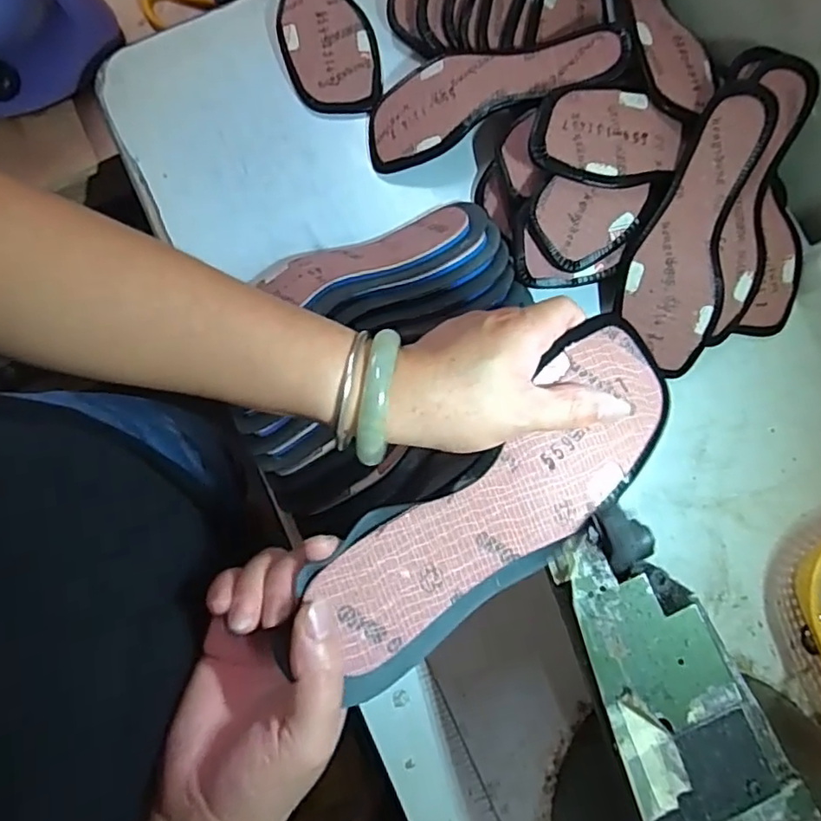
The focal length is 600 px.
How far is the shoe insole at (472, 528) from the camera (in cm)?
31.6
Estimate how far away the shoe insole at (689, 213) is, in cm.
47.7
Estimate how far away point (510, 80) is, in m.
0.49
